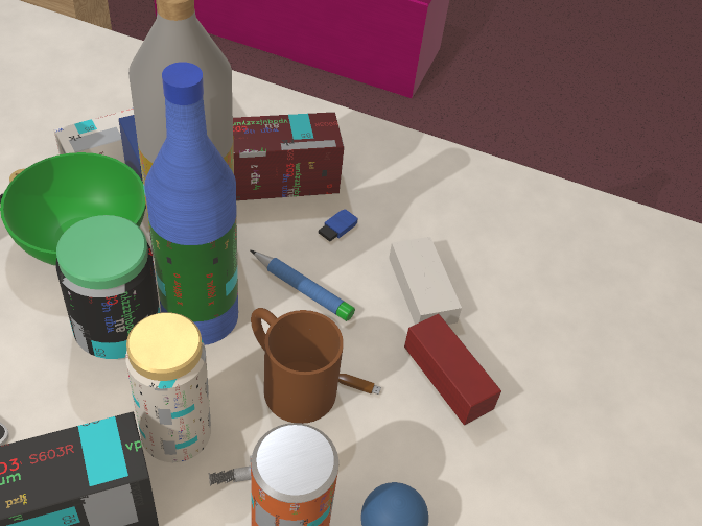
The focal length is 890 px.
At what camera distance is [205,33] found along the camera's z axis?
74.2 cm

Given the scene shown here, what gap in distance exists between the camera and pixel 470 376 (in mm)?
829

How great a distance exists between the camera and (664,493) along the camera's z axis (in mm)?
807

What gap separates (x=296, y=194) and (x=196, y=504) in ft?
1.25

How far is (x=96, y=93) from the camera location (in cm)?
109.1

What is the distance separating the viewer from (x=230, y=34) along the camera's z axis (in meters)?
2.52

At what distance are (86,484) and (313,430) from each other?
0.17 meters

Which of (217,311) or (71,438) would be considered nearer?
(71,438)

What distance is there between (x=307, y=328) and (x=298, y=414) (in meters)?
0.08

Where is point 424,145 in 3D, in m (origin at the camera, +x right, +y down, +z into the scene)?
(0.090, -0.144, 1.082)

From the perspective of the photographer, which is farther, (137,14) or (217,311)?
(137,14)

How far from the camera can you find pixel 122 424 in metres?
0.70

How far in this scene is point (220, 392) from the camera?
83.5cm

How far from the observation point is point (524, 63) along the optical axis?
259.2cm

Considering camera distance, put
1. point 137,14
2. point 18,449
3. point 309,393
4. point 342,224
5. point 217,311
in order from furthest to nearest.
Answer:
point 137,14
point 342,224
point 217,311
point 309,393
point 18,449

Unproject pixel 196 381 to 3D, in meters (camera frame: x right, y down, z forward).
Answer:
(-0.122, 0.094, 0.703)

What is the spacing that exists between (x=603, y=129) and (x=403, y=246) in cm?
165.7
